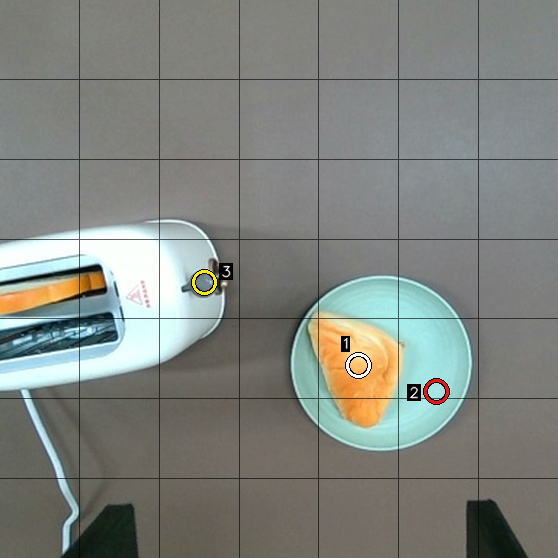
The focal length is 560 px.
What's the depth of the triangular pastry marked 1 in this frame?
Approximately 595 mm.

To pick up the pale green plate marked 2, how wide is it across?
Approximately 203 mm.

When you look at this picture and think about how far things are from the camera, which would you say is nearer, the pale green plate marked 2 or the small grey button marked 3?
The small grey button.

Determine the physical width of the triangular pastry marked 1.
Approximately 101 mm.

